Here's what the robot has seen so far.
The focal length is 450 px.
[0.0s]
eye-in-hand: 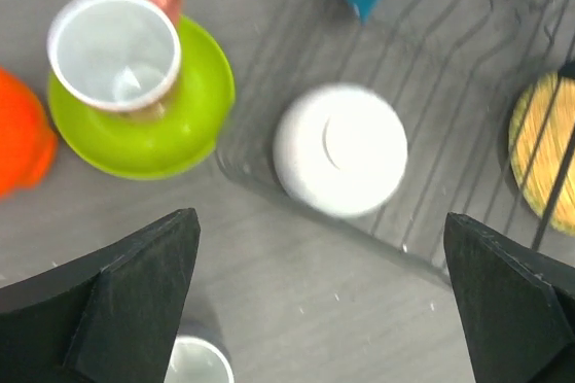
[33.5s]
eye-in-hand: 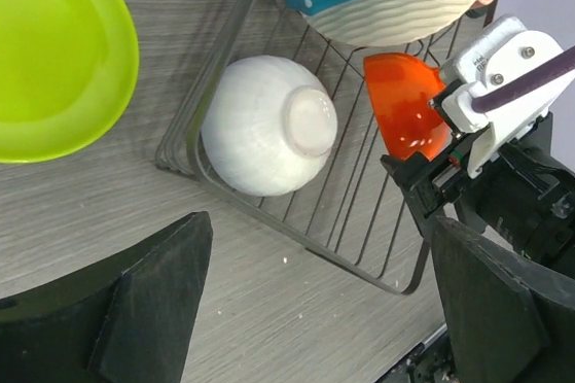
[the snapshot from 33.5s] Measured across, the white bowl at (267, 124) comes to 3.9 inches.
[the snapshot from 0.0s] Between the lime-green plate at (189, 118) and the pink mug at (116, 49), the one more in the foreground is the pink mug.
